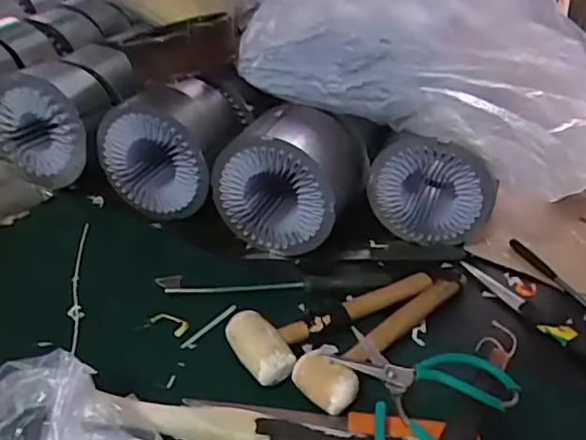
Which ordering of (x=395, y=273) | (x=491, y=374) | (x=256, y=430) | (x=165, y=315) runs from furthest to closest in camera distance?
1. (x=395, y=273)
2. (x=165, y=315)
3. (x=491, y=374)
4. (x=256, y=430)

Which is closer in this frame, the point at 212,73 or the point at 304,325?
the point at 304,325

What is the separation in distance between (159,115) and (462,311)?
419mm

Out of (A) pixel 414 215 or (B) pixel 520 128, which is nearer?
(B) pixel 520 128

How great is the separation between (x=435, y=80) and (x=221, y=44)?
278mm

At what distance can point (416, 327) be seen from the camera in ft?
2.136

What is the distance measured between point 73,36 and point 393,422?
830 mm

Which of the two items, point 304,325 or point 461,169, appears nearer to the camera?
point 304,325

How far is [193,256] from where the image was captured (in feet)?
2.365

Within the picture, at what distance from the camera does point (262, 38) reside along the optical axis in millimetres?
800

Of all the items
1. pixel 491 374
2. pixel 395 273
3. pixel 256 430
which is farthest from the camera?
pixel 395 273

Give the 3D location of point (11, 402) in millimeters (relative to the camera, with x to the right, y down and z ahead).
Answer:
(-226, 146, 480)

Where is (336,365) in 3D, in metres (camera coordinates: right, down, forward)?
(0.040, 0.134, 0.549)

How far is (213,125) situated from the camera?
2.547ft

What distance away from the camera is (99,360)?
59.4 centimetres

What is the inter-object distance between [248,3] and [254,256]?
1.550 ft

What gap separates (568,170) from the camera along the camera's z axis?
67.7cm

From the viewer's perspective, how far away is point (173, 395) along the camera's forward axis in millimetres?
562

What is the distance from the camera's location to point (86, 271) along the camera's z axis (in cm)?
68.1

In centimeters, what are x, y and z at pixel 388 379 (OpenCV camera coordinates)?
(8.8, 14.7, 55.0)

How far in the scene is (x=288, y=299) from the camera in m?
0.678

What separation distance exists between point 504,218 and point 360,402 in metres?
0.377

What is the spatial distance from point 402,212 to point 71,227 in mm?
423
